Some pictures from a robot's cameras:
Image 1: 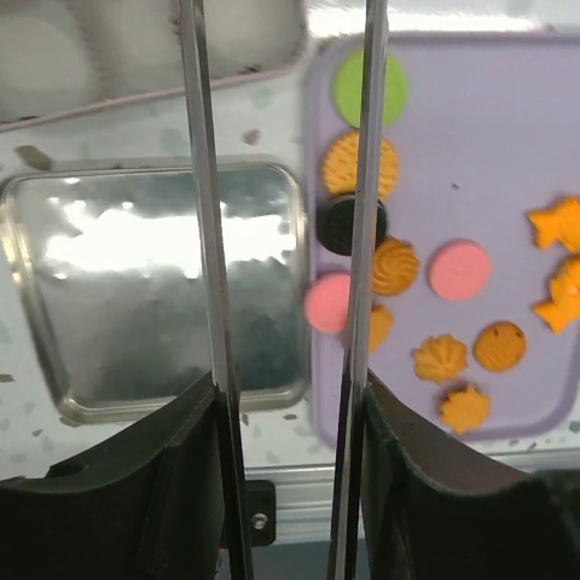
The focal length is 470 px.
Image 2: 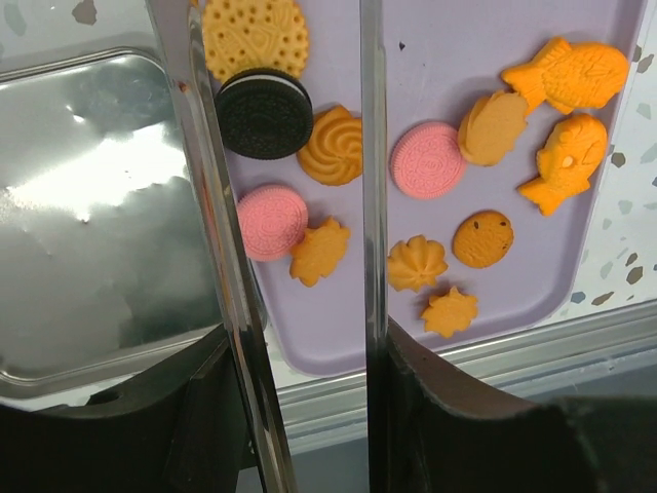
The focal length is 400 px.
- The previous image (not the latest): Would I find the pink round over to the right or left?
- right
